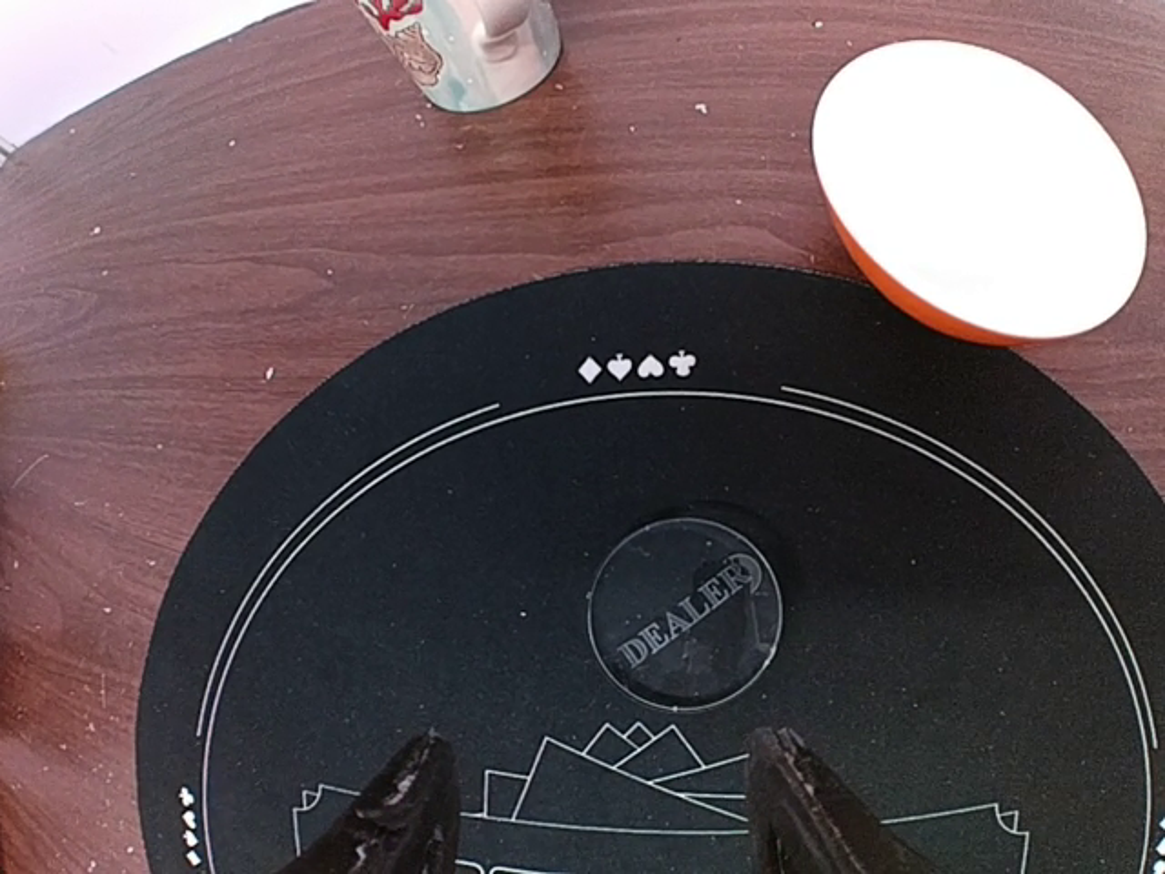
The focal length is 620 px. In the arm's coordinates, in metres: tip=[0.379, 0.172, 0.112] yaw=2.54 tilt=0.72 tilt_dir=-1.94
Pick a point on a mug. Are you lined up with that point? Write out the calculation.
Mug: at (476, 55)
Where the gripper would land if lowered vertically: (659, 690)
Offset right in the picture ≈ -0.060 m
Offset up in the picture ≈ 0.246 m
Picture right, in the arm's axes = (cos(yaw), sin(yaw)) = (cos(2.54), sin(2.54)) = (-0.824, 0.566)
Picture up, in the arm's axes = (-sin(yaw), cos(yaw)) = (-0.566, -0.824)
Move = offset right × picture right + offset up × picture up = -0.060 × (-0.824, 0.566) + 0.246 × (-0.566, -0.824) = (-0.090, -0.237) m
New position = tip + move = (0.379, 0.172) + (-0.090, -0.237) = (0.289, -0.065) m
Distance to move = √((-0.090)² + (-0.237)²) = 0.254 m
Lined up (within 0.02 m)? 0.254 ≥ 0.02, so no
